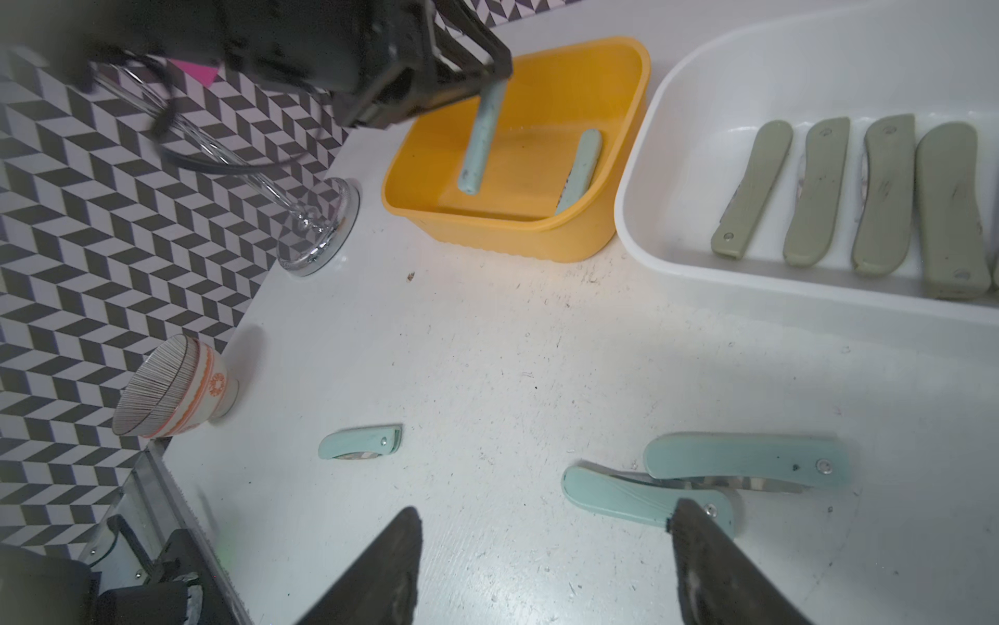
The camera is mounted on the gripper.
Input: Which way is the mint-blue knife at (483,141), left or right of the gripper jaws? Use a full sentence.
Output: The side of the gripper that the mint-blue knife at (483,141) is on is the left.
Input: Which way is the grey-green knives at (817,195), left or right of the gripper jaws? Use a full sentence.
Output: The side of the gripper that the grey-green knives at (817,195) is on is the right.
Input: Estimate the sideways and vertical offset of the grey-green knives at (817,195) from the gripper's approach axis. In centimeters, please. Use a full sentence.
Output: In the gripper's own frame, pointing the fingers straight at the grey-green knives at (817,195) calls for a shift of 18.1 cm to the right and 5.7 cm up.
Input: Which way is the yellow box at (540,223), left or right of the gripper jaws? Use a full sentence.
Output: The side of the gripper that the yellow box at (540,223) is on is the right.
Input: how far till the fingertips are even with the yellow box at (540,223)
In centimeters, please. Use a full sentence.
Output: Depth-wise, along the approach, the yellow box at (540,223) lies in front of the fingers by 18.8 cm.
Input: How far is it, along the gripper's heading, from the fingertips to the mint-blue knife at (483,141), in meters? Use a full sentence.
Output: The fingertips would draw level with the mint-blue knife at (483,141) after a forward move of 0.197 m.
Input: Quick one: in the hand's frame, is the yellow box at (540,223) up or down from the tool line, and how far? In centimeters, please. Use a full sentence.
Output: The gripper's vertical error to the yellow box at (540,223), expressed in its own frame, is 3.6 cm up.
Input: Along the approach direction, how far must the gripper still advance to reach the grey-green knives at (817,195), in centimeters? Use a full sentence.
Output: Counting only the direction the gripper points, the grey-green knives at (817,195) is ahead of the jaw tips by 16.7 cm.
